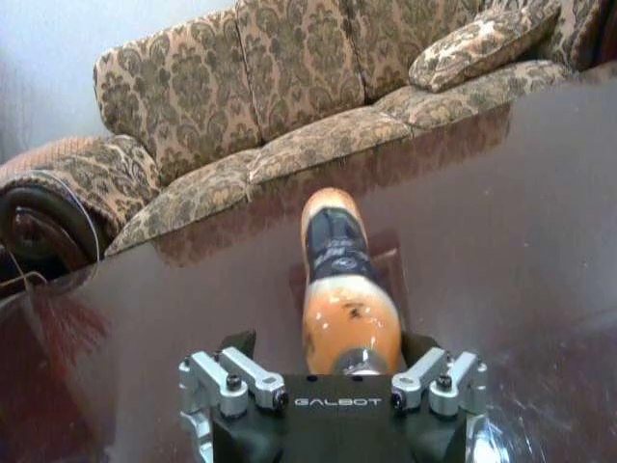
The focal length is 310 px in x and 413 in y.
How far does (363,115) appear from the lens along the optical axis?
1273 mm

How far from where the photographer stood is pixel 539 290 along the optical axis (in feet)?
0.781

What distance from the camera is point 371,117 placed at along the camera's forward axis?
1.188 m

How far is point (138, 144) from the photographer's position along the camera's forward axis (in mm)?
1555

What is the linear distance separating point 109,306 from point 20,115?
2023mm

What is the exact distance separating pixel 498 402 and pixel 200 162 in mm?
1569

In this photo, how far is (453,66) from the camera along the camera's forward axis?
1.112m

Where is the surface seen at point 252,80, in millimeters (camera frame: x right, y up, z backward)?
(-287, 576, -1532)

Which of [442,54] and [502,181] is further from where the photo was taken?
[442,54]

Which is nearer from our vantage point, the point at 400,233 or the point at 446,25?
the point at 400,233

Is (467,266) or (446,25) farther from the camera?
(446,25)

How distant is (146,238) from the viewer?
1047mm

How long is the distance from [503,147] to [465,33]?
0.928 metres

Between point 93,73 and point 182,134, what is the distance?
483 millimetres

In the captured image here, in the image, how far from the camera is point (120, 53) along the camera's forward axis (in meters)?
1.503

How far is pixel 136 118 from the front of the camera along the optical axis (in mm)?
1542

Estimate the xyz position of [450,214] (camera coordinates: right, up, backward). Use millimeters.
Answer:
(163, 20, -364)
